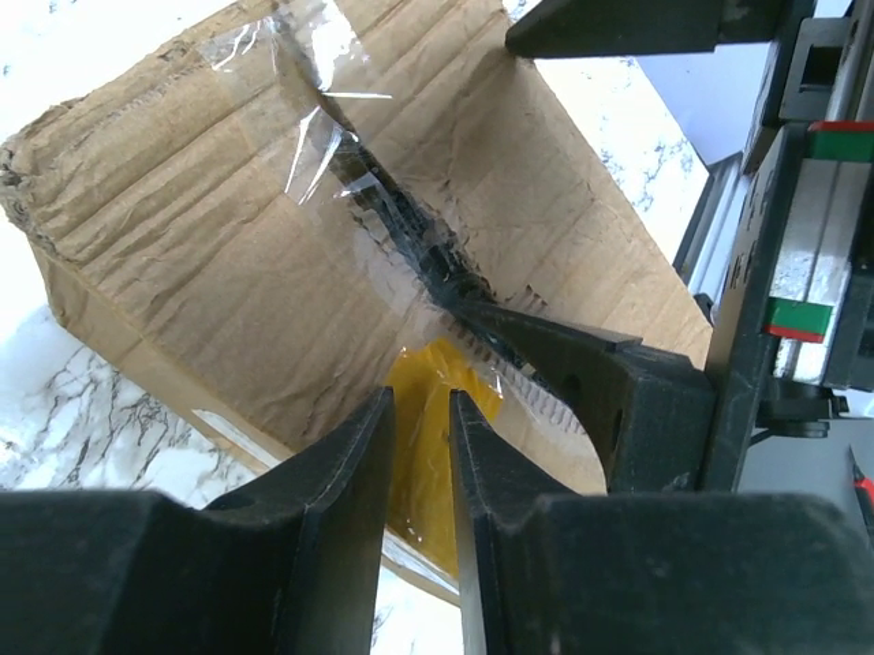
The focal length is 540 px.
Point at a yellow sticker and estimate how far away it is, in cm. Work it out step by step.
Position in the image: (424, 375)
Edges: (406, 541), (454, 347)
Span in pixels = √((454 - 406)² + (541 - 347)²) = 200 px
Actual span ≈ 5.7 cm
Distance from the camera = focal length × actual span / span in pixels = 540 × 5.7 / 200 = 15.4 cm
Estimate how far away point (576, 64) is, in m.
0.500
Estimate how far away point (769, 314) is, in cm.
7.6
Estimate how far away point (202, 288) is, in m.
0.121
